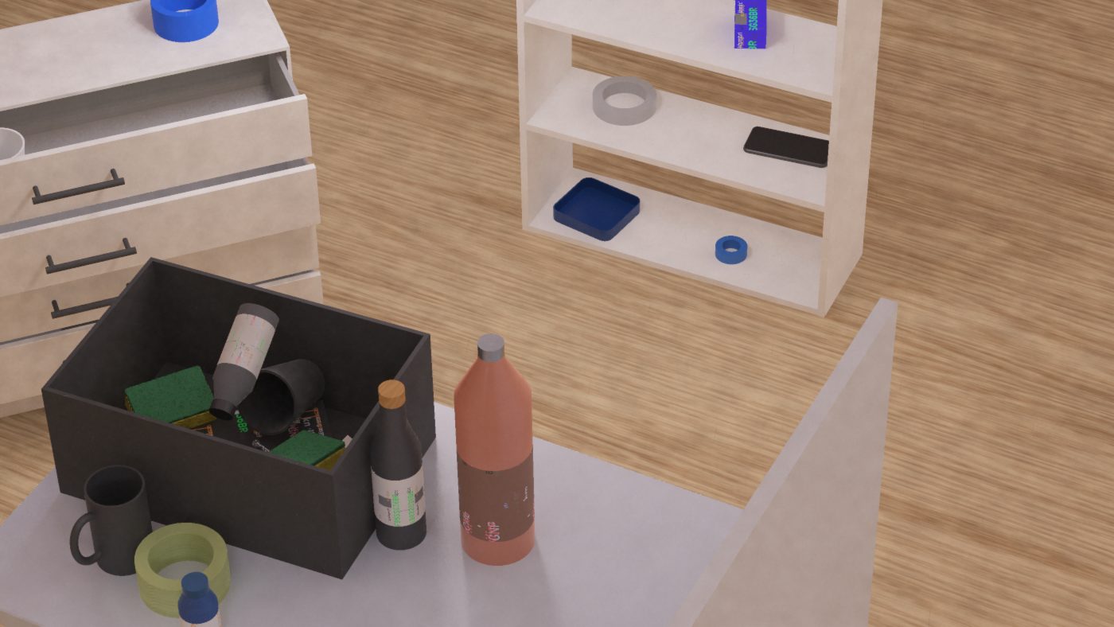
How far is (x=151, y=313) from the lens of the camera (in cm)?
337.5

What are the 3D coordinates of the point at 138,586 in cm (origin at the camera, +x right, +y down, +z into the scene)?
(-48.3, 31.5, 313.5)

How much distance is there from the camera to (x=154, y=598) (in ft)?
10.210

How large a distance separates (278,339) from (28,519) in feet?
1.224

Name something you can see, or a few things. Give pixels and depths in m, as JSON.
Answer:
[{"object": "mug", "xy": [114, 519], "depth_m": 3.112}]

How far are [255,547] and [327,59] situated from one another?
6.854 feet

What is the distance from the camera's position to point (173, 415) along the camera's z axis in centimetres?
327.3

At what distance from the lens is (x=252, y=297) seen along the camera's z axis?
3.310 m

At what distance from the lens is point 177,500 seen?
319.5 cm

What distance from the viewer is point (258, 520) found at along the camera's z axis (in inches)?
124.36

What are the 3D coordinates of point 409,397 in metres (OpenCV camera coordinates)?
(-0.175, 0.100, 3.221)

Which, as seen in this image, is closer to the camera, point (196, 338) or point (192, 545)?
point (192, 545)

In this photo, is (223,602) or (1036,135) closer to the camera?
(223,602)

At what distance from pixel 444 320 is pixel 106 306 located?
629mm

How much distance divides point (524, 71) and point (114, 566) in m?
1.591

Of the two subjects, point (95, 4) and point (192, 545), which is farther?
point (95, 4)

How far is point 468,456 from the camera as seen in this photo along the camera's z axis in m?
3.077

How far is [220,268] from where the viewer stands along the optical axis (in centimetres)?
422.6
